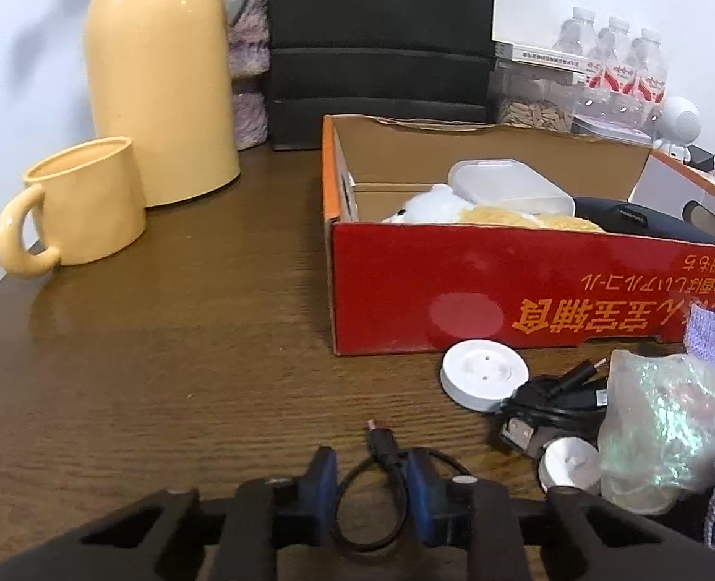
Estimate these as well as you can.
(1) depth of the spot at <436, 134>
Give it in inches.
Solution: Roughly 15.2 in
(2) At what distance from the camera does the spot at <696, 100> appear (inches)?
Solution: Roughly 23.5 in
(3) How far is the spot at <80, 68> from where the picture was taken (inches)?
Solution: Roughly 21.7 in
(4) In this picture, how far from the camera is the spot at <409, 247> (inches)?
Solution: Roughly 7.4 in
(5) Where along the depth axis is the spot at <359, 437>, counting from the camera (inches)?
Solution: Roughly 7.2 in
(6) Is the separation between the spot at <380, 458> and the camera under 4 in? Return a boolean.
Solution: False
